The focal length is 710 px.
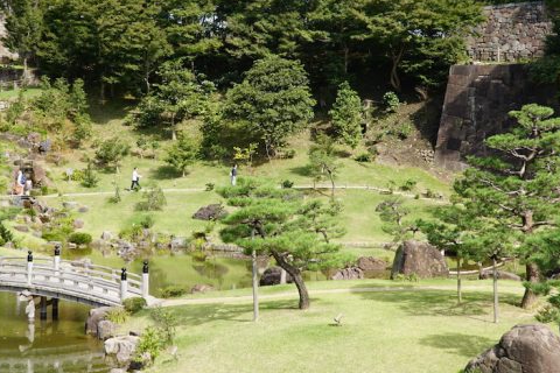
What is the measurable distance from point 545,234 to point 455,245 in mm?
4034

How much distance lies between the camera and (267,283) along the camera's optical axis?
2860 centimetres

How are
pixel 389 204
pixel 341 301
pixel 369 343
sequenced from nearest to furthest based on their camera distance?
pixel 369 343 → pixel 341 301 → pixel 389 204

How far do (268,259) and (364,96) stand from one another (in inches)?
772

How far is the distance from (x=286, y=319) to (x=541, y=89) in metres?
29.5

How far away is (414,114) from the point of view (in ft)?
162

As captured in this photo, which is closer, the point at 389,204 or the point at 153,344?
the point at 153,344

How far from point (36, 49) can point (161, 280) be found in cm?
2980

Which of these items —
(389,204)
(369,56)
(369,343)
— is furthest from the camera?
(369,56)

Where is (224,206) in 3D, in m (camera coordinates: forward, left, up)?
(38.74, 3.06, -1.08)

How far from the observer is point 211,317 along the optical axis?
2215cm

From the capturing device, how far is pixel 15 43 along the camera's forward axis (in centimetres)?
5317

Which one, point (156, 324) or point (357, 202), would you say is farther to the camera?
point (357, 202)

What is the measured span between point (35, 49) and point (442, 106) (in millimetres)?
30557

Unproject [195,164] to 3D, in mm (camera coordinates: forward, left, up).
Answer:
(46898, 5653, 1460)

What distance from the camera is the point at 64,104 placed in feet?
160

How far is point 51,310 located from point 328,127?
89.4 feet

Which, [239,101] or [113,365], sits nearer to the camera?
[113,365]

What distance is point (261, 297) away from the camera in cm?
2486

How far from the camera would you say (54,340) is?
24.0 m

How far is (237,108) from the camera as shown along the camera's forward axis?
46232mm

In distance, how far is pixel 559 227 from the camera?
703 inches

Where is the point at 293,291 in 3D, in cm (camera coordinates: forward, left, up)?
(2560, -44, -371)
